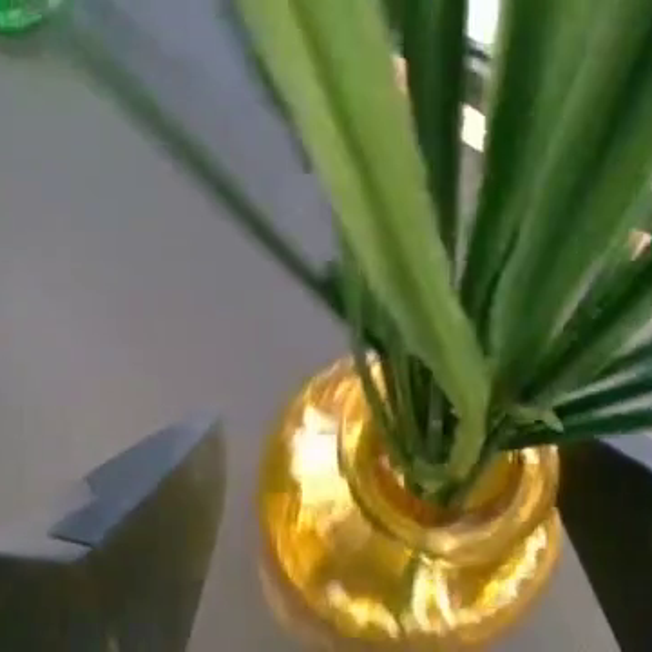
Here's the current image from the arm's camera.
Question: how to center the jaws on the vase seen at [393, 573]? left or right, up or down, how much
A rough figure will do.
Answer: Left by 2mm and down by 15mm.

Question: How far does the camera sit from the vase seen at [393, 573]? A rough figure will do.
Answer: 95mm.

